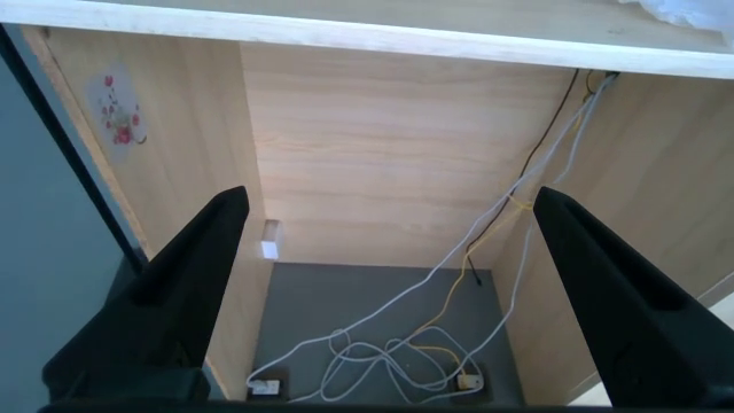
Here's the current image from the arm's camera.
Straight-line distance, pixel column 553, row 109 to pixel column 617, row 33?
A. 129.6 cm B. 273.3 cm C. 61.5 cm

C

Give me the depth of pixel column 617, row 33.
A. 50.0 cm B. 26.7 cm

B

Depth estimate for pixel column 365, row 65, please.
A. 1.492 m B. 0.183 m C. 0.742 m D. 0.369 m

C

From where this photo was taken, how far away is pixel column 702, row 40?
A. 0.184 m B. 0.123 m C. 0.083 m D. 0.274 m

D

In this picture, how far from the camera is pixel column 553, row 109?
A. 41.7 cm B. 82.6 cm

B

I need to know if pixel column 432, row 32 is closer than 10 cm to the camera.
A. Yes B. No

B

